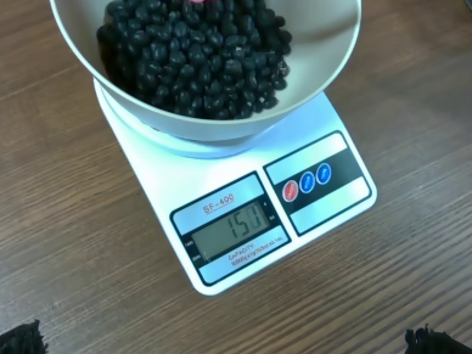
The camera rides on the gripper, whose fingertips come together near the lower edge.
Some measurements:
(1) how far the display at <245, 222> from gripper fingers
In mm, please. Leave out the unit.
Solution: 178
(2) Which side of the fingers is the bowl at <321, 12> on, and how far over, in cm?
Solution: right: 5
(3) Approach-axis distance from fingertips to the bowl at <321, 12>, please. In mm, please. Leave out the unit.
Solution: 211
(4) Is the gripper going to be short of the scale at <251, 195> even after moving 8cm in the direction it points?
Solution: yes
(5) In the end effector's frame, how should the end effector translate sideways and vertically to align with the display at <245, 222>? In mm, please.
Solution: right: 6, then down: 55
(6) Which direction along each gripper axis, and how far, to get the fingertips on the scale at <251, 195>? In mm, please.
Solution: right: 10, then down: 39, then forward: 178
